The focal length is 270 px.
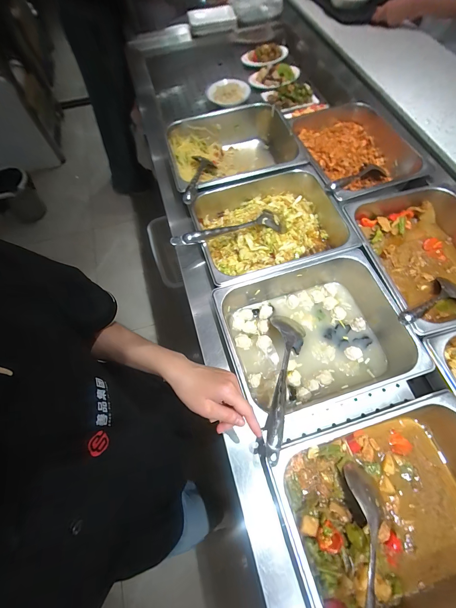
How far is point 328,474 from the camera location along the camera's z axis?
1.493 ft

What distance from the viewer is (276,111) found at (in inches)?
29.58

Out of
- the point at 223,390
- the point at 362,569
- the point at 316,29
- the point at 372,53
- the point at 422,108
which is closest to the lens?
the point at 223,390

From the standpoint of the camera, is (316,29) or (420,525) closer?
(420,525)

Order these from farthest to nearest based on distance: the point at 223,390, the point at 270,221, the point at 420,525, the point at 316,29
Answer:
1. the point at 316,29
2. the point at 270,221
3. the point at 420,525
4. the point at 223,390

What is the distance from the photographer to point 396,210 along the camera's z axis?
655 mm

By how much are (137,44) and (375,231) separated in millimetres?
1223

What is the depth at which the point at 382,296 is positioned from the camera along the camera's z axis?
53.9cm

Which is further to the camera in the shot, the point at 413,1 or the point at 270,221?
the point at 413,1

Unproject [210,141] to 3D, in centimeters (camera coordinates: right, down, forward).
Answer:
(-5.3, -48.0, 80.7)

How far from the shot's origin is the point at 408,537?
425mm

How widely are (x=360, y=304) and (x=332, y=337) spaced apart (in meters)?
0.093

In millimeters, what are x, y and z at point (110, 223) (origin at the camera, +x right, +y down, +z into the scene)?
(-789, -540, 1839)

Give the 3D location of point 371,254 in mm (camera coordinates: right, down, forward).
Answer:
(297, -102, 566)

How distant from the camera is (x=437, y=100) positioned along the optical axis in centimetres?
77.3

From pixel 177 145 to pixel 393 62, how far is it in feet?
2.327

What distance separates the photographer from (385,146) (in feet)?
2.478

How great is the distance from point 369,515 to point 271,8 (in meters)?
1.560

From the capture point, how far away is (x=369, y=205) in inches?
25.22

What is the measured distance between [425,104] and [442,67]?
0.147 m

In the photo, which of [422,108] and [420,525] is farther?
[422,108]

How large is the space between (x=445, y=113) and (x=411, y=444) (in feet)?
2.774

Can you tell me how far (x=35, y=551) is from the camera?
0.190 metres
